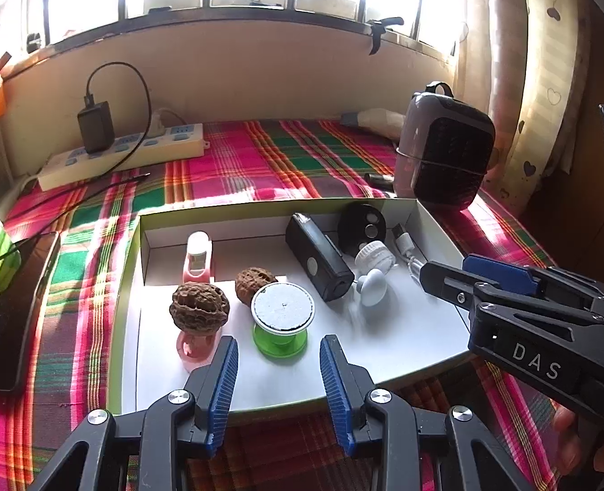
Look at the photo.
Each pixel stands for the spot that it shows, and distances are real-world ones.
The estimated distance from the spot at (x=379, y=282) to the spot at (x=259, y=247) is 9.6 centimetres.
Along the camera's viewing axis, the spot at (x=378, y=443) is 5.9 centimetres out.
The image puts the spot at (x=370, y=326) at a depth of 17.9 centimetres.
